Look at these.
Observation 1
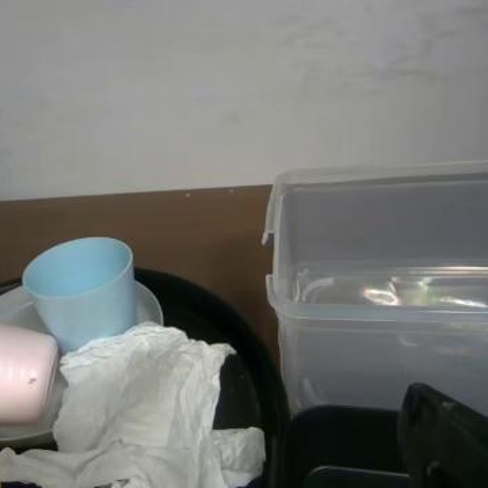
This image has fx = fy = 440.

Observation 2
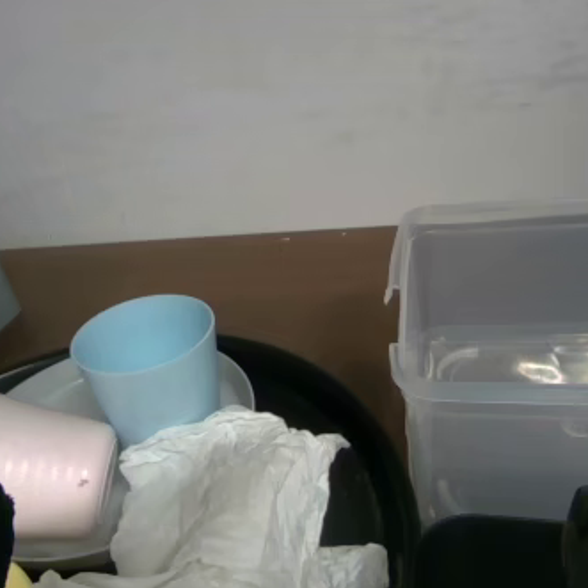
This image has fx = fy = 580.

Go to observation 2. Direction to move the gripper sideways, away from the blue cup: right.
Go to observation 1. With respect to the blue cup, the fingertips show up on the right side of the frame.
